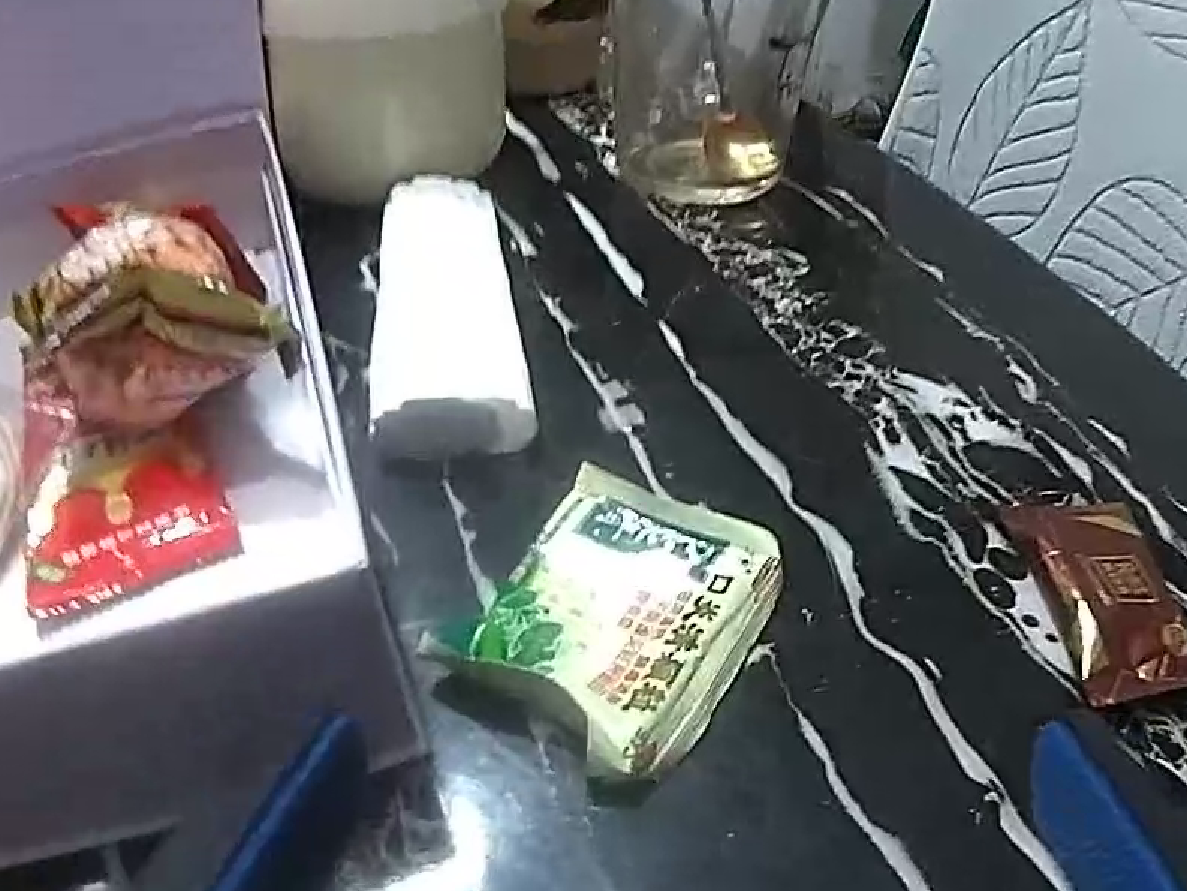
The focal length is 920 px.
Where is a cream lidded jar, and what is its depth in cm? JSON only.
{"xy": [382, 48], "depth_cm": 28.2}
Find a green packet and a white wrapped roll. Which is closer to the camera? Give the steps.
Green packet: at (621, 617), depth ≈ 19.6 cm
White wrapped roll: at (457, 318), depth ≈ 25.2 cm
Depths: 19.6 < 25.2
Closer to the camera: green packet
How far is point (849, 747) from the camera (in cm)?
18.5
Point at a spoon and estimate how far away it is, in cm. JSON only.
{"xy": [713, 60], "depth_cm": 31.5}
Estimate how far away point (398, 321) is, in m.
0.248
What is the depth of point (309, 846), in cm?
9.3
